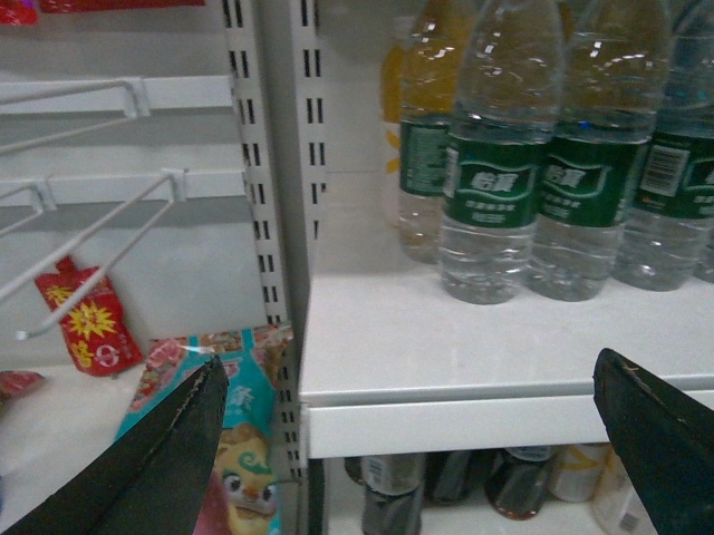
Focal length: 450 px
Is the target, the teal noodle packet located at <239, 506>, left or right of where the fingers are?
Pretty sure it's left.
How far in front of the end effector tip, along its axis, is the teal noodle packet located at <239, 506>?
167 mm along the approach axis.
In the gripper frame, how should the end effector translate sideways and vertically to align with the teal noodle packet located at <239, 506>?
It's 126 mm left and 316 mm down.
